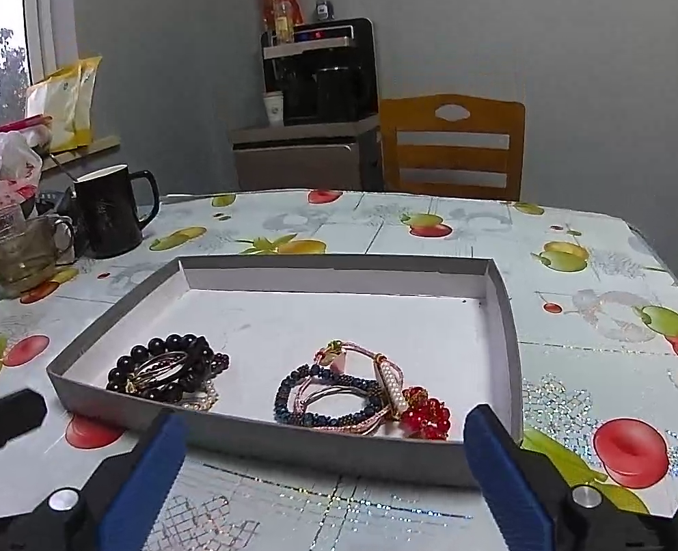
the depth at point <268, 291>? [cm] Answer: Maybe 38.3 cm.
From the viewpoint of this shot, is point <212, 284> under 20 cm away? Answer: No
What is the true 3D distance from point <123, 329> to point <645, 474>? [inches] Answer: Looks like 15.3 in.
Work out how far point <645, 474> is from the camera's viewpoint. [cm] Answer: Close to 16.5 cm.
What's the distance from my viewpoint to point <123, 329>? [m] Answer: I'd say 0.319 m.
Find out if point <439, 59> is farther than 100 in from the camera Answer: No
